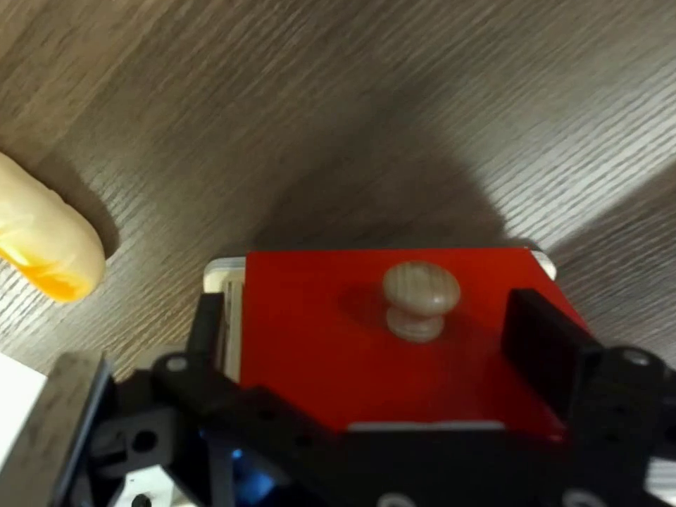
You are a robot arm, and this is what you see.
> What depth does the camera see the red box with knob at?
17.1 centimetres
